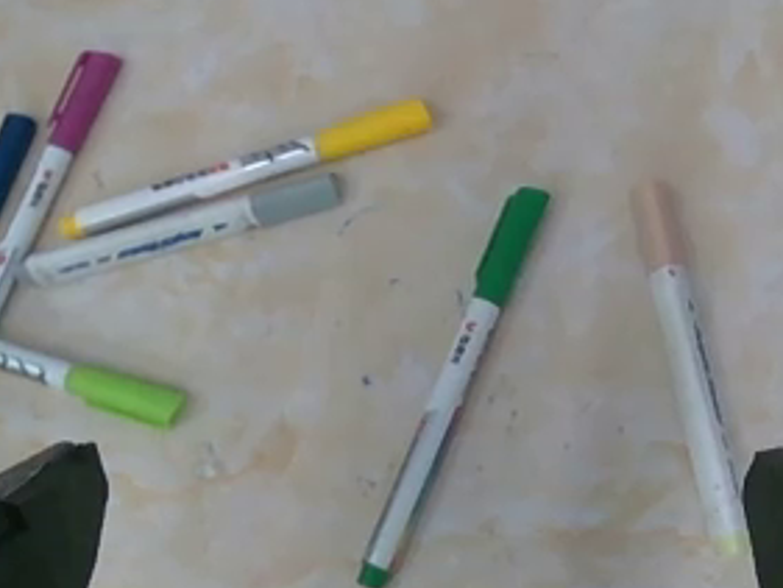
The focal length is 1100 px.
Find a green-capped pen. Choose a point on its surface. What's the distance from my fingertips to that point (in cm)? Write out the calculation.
Where the fingertips would meet: pixel (426, 464), depth: about 14.9 cm
Green-capped pen: pixel (450, 369), depth: about 35.7 cm
Forward = object depth - fingertip depth = 35.7 - 14.9 = 20.8 cm
Right of the fingertips: about 0.2 cm
Down from the fingertips: about -0.3 cm
Distance = sqrt(forward^2 + right^2 + down^2) = sqrt(20.8^2 + 0.2^2 + (-0.3)^2) = 20.8 cm
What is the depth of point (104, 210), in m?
0.394
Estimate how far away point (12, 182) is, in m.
0.414
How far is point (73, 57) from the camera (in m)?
0.425
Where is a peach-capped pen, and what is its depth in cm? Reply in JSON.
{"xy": [689, 360], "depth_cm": 34.8}
